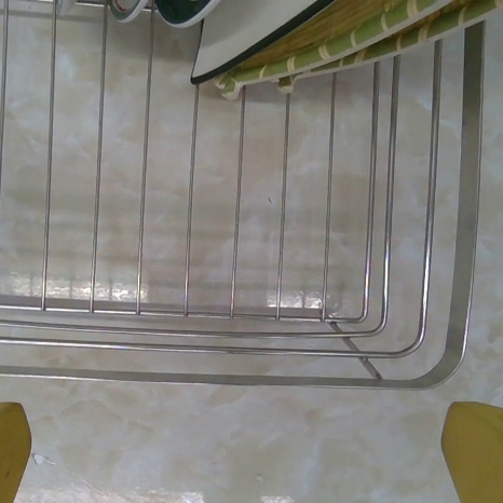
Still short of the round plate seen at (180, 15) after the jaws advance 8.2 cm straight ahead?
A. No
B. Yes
B
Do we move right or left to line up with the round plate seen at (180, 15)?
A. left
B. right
A
